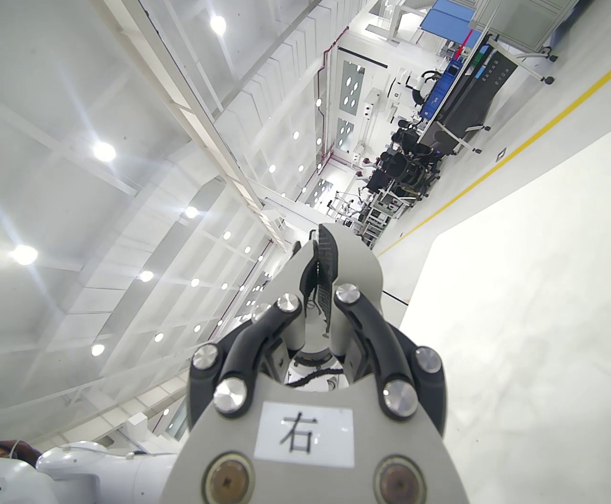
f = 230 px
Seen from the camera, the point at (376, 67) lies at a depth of 554 centimeters.
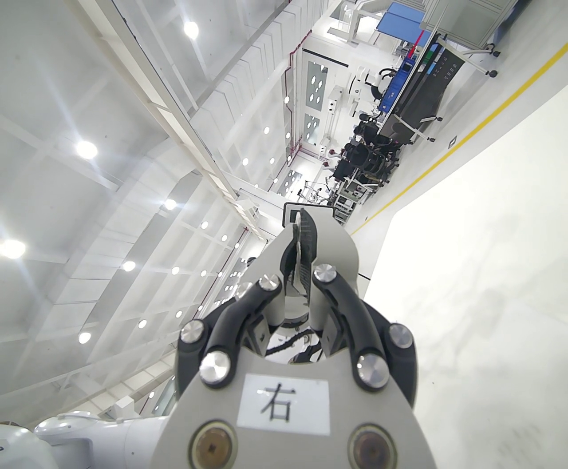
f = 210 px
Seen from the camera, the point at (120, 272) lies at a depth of 382 centimeters.
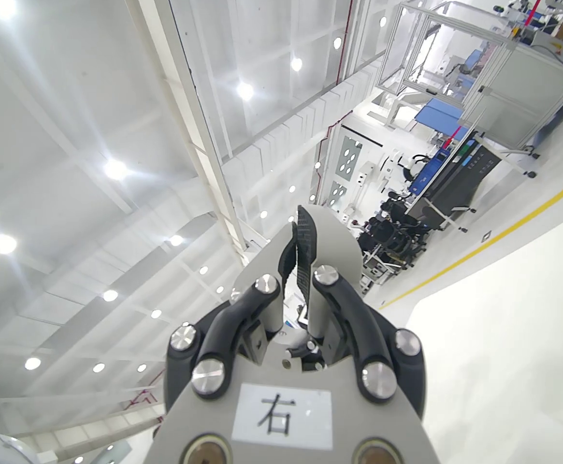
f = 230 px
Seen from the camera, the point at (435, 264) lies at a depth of 325 centimeters.
